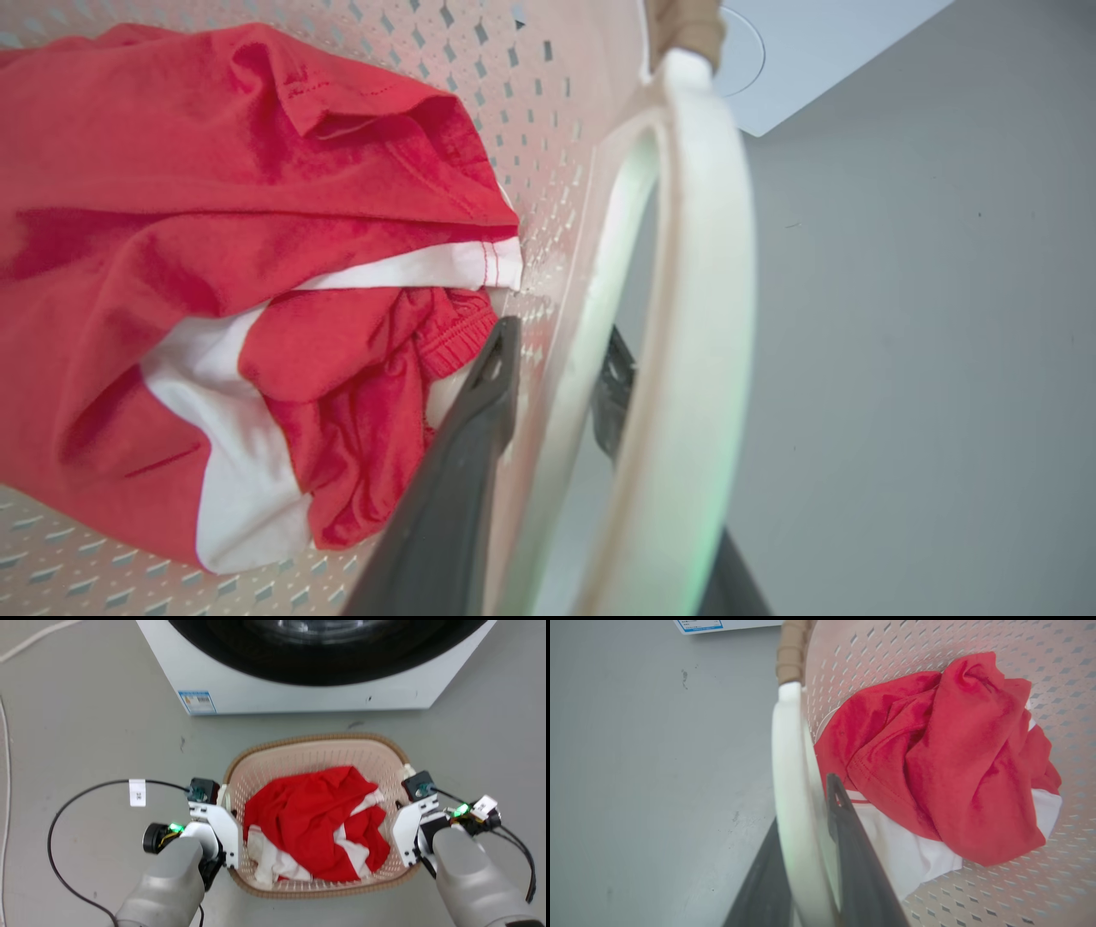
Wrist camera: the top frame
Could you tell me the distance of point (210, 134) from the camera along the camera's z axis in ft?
0.515

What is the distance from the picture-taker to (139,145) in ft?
0.486

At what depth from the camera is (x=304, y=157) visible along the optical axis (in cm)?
17.3
